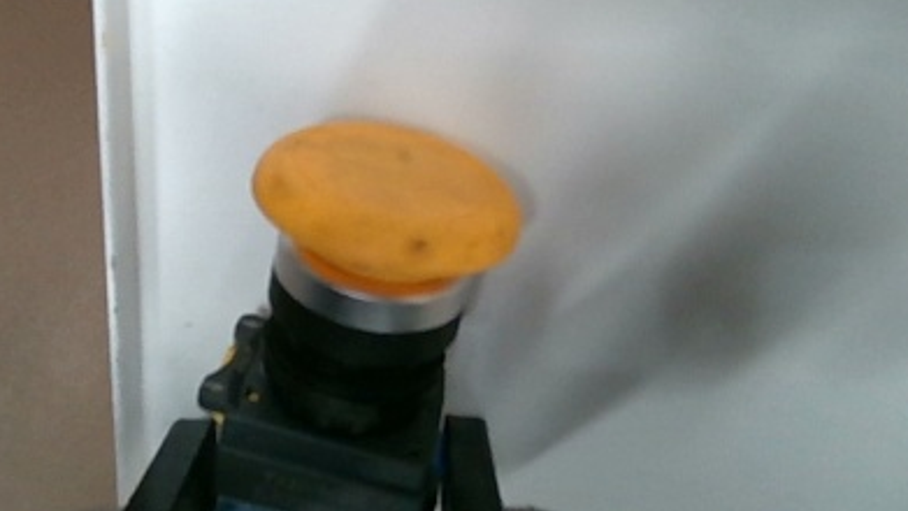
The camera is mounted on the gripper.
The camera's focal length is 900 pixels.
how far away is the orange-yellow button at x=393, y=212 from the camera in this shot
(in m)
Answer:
Estimated at 0.130 meters.
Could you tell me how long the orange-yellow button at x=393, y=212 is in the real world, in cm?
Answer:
Looks like 4.1 centimeters.
